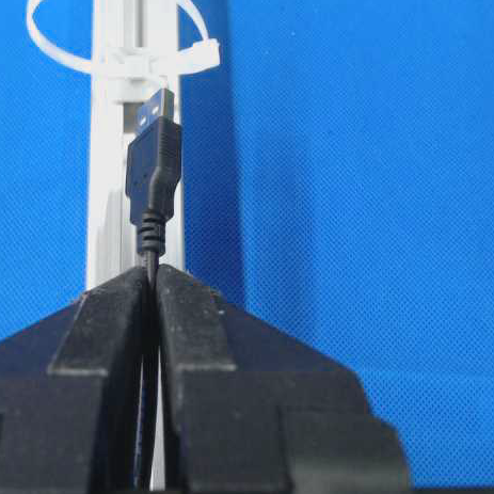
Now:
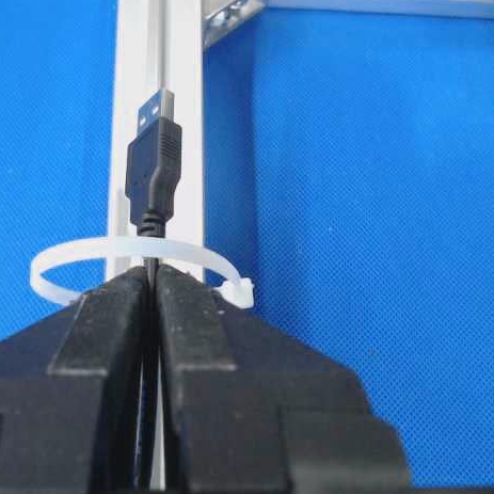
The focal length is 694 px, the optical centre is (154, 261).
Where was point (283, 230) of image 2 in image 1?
[251, 37]
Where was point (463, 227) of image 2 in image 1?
[410, 31]
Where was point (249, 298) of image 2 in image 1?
[215, 55]
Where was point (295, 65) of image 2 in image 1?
out of view
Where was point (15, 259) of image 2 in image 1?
[14, 65]
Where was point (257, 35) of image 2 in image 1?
out of view
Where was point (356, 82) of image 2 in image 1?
out of view
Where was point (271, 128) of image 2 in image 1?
out of view
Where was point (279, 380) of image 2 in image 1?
on the gripper
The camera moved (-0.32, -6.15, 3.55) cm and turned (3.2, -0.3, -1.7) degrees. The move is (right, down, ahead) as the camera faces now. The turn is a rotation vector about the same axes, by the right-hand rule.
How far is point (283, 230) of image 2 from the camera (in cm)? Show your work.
In image 1: (251, 37)
Lens distortion: small
With the camera's turn undone = (251, 37) rotated by (-3.2, 0.3, 1.7) degrees = (259, 82)
Parallax in y = 82 - 230 = -148 px
Pixels from centre = 82 - 261 = -179 px
Depth = (focal length × move down - pixels from centre × move ahead) / parallax = (694 × (-6.15) - (-179) × 3.55) / (-148) = (-4268.1 - (-635.45)) / (-148) = -3632.65 / (-148) = 24.5 cm
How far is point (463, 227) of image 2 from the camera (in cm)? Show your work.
In image 1: (410, 31)
Lens distortion: small
With the camera's turn undone = (410, 31) rotated by (-3.2, 0.3, 1.7) degrees = (416, 80)
Parallax in y = 80 - 227 = -147 px
Pixels from centre = 80 - 261 = -181 px
Depth = (focal length × move down - pixels from centre × move ahead) / parallax = (694 × (-6.15) - (-181) × 3.55) / (-147) = (-4268.1 - (-642.55)) / (-147) = -3625.55 / (-147) = 24.7 cm
